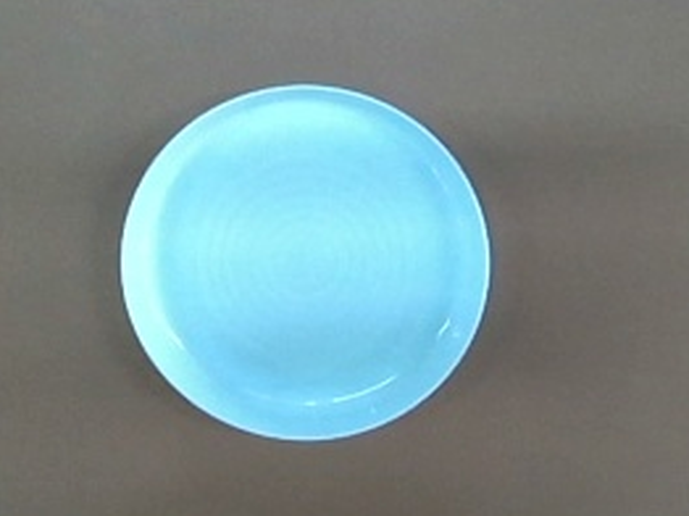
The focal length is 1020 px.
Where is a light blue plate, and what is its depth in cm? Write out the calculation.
Location: (308, 256)
Edge pixels: (122, 263), (487, 263)
Size in the image = 487 - 122 = 365 px
Real size ~ 18.5 cm
Distance from the camera = focal length * real size / size in the image = 1020 * 18.5 / 365 = 51.7 cm
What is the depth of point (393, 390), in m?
0.54
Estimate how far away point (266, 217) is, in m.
0.52
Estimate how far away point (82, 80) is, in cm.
50.2
